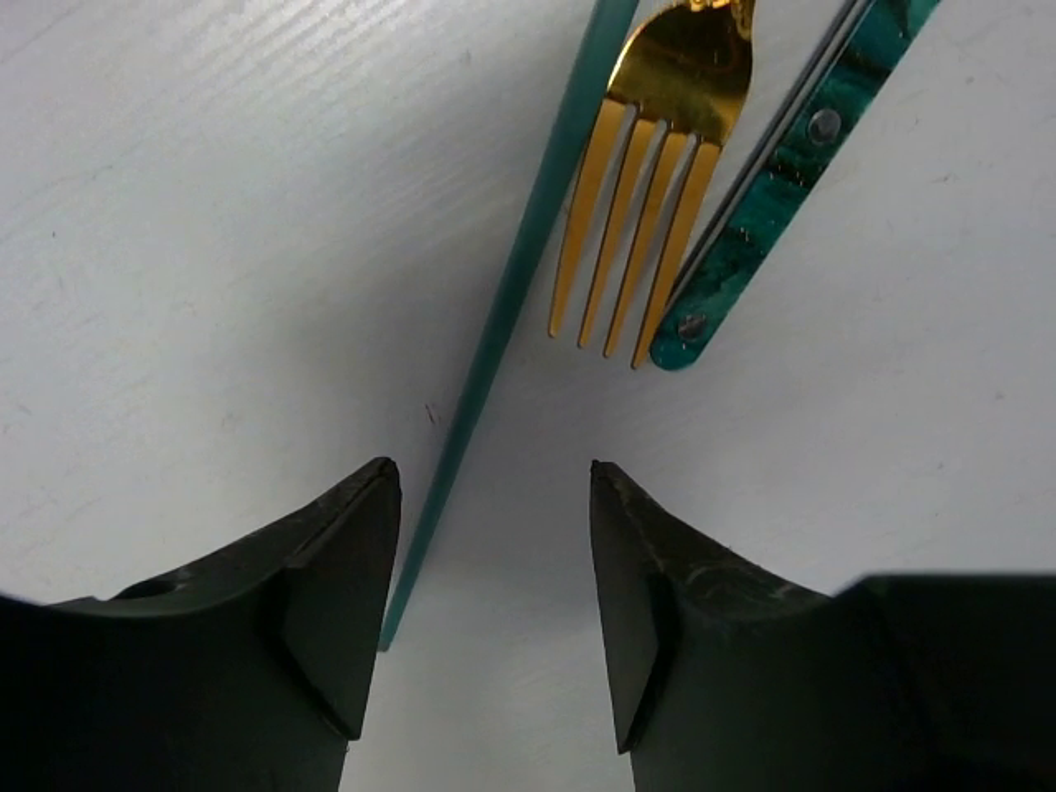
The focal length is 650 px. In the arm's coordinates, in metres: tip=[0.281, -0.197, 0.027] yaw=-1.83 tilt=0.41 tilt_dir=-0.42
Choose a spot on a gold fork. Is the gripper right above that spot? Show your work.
Gold fork: at (652, 182)
Spot straight below the gripper: (490, 440)
Error right in the picture ≈ 0.034 m
Error up in the picture ≈ 0.063 m
Picture right, in the arm's axes = (cos(yaw), sin(yaw)) = (cos(-1.83), sin(-1.83)) = (-0.256, -0.967)
Picture up, in the arm's axes = (-sin(yaw), cos(yaw)) = (0.967, -0.256)
Move = error right × picture right + error up × picture up = 0.034 × (-0.256, -0.967) + 0.063 × (0.967, -0.256) = (0.052, -0.049) m
Target = tip + move = (0.281, -0.197) + (0.052, -0.049) = (0.333, -0.246) m
Distance to move = √(0.052² + (-0.049)²) = 0.071 m
Lined up (within 0.02 m)? 0.071 ≥ 0.02, so no
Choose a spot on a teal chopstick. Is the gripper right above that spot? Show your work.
Teal chopstick: at (495, 330)
Spot straight below the gripper: (490, 440)
Error right in the picture ≈ 0.001 m
Error up in the picture ≈ 0.030 m
Picture right, in the arm's axes = (cos(yaw), sin(yaw)) = (cos(-1.83), sin(-1.83)) = (-0.256, -0.967)
Picture up, in the arm's axes = (-sin(yaw), cos(yaw)) = (0.967, -0.256)
Move = error right × picture right + error up × picture up = 0.001 × (-0.256, -0.967) + 0.030 × (0.967, -0.256) = (0.029, -0.009) m
Target = tip + move = (0.281, -0.197) + (0.029, -0.009) = (0.310, -0.206) m
Distance to move = √(0.029² + (-0.009)²) = 0.030 m
Lined up (within 0.02 m)? 0.030 ≥ 0.02, so no
